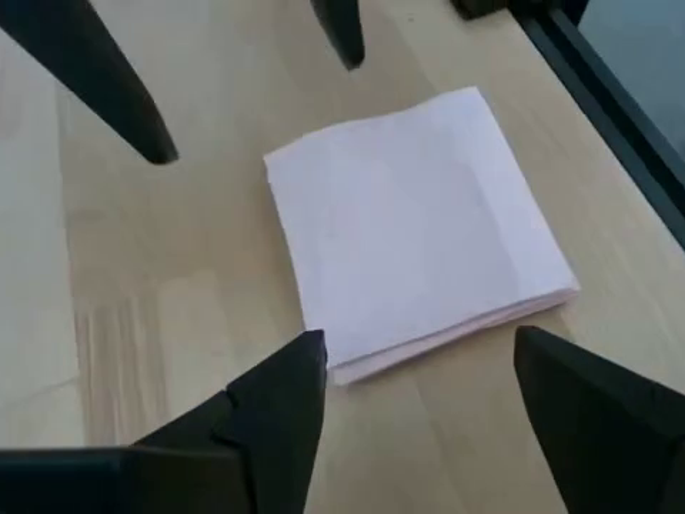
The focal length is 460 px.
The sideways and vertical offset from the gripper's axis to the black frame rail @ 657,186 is 7.4 centimeters to the right and 3.0 centimeters up.
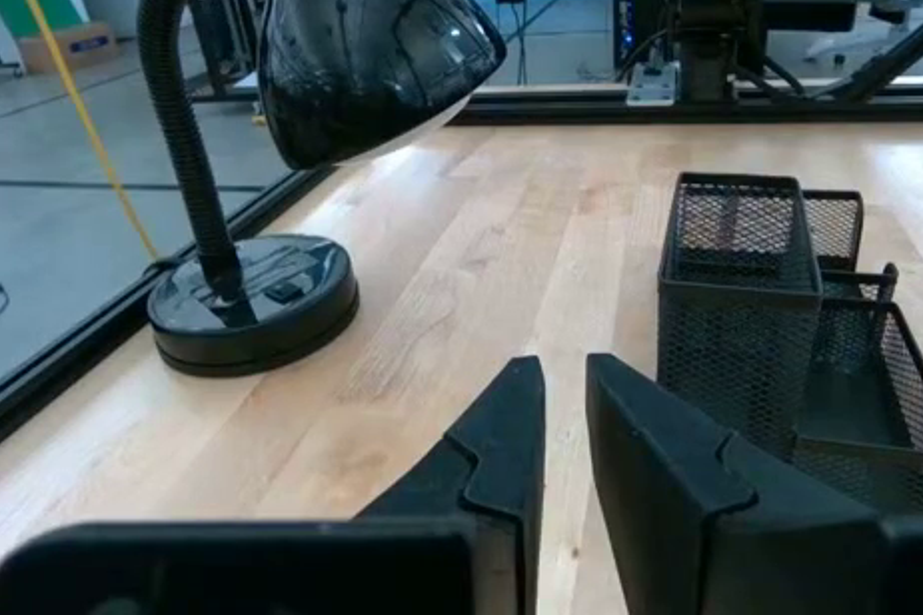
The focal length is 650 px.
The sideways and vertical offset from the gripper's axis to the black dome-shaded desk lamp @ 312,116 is 9.5 centimeters to the left and 1.7 centimeters up.
